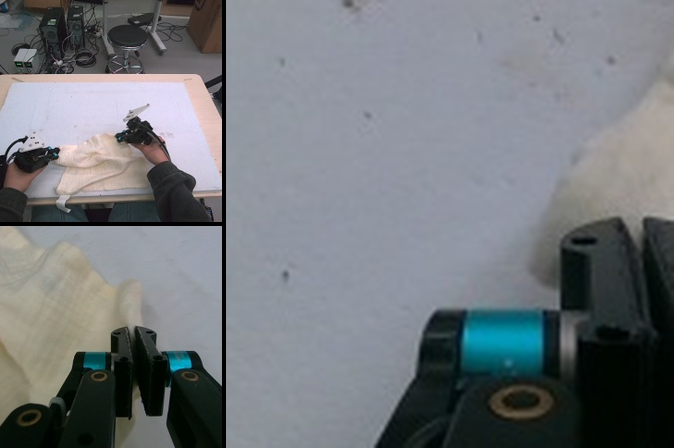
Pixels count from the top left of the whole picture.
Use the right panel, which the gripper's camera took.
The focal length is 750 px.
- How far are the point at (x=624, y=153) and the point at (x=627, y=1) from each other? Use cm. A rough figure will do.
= 6
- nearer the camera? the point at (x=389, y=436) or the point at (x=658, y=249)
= point at (x=389, y=436)
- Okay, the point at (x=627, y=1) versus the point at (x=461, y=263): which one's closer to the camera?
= point at (x=461, y=263)
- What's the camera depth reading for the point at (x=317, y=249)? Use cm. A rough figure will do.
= 16
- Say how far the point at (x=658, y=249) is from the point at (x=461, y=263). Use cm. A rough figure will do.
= 7
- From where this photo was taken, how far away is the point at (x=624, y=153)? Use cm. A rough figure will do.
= 16
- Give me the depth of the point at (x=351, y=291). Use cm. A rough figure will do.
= 16
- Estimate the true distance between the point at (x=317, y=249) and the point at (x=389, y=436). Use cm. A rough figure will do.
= 9
